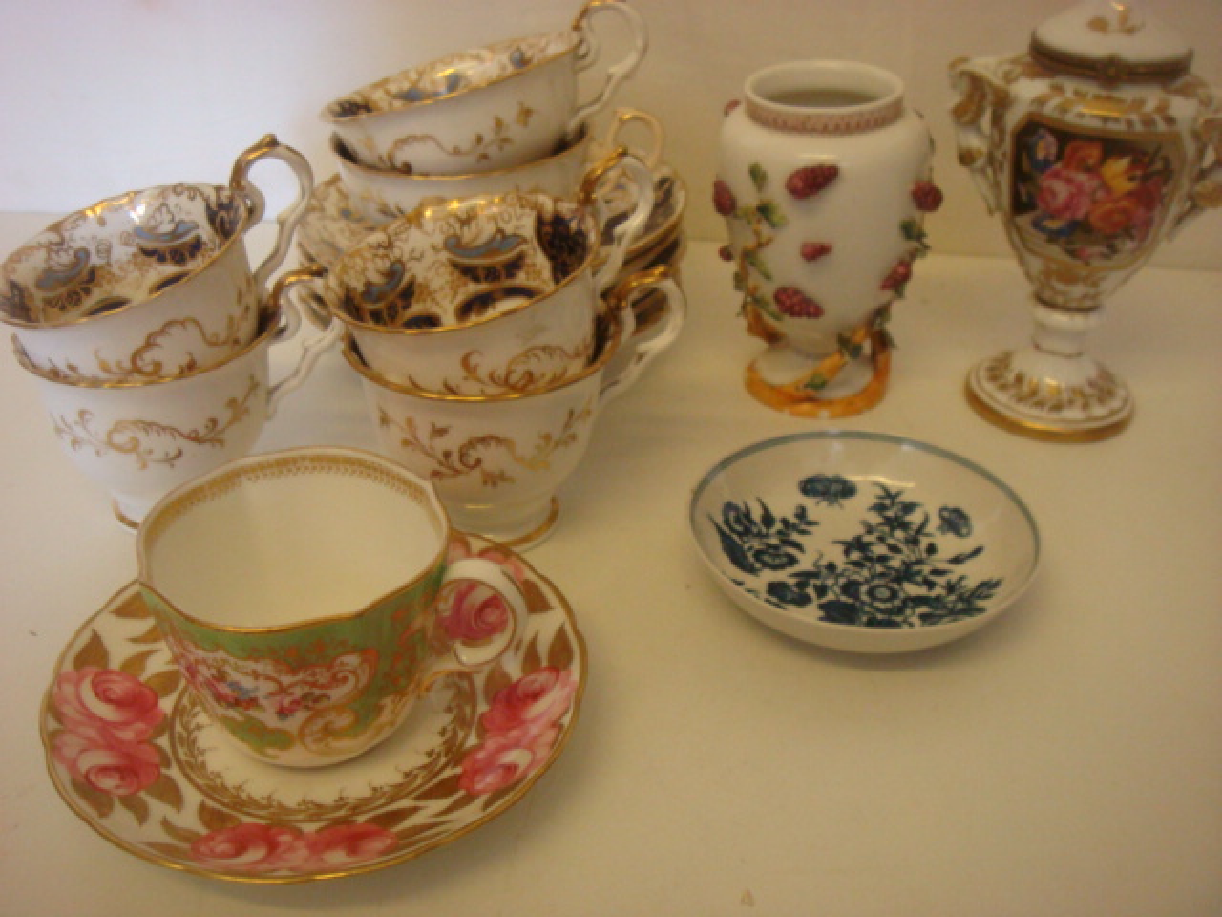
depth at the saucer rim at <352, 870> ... 38.2 centimetres
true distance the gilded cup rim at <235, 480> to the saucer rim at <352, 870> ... 11.5 centimetres
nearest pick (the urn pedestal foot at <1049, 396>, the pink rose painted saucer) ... The pink rose painted saucer
